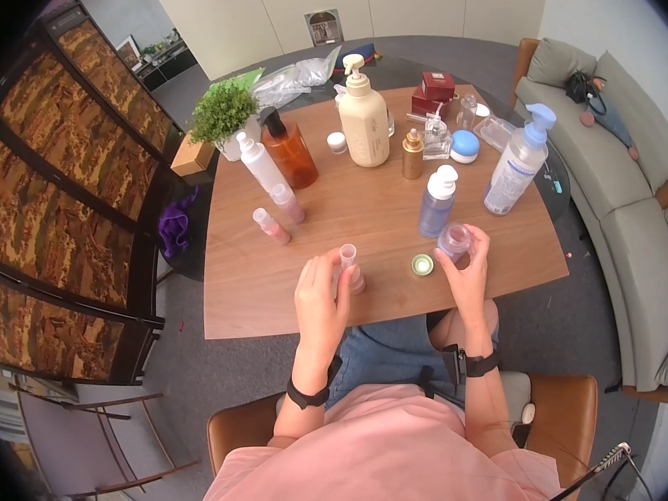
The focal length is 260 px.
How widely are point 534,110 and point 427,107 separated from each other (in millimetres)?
357

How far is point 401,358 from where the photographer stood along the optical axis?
0.508m

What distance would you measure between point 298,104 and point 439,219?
59.5cm

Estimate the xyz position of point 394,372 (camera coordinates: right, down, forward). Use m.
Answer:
(0.130, 0.266, 0.504)

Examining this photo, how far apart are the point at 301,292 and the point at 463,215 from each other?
0.320 metres

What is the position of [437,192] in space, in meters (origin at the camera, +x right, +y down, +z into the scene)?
(0.135, -0.077, 0.313)

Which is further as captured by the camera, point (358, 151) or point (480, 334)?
point (358, 151)

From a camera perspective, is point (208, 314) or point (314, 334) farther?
point (208, 314)

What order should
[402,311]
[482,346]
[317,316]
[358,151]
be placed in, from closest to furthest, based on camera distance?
[317,316], [482,346], [402,311], [358,151]

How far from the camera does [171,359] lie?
1.163 meters

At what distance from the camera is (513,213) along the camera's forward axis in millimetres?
405

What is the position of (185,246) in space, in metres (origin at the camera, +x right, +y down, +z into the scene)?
(-0.378, -0.013, 0.572)

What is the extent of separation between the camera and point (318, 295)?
287mm

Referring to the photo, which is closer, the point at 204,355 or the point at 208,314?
the point at 208,314

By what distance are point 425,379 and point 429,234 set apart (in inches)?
12.45

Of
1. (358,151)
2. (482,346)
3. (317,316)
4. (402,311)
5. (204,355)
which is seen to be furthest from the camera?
(204,355)

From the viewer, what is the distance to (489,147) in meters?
0.461

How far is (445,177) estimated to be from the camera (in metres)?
0.289

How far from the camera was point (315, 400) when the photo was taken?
0.323m

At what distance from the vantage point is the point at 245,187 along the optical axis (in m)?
0.575

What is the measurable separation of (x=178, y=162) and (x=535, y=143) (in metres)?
0.823

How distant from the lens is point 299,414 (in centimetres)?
31.8

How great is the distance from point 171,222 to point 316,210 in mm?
397
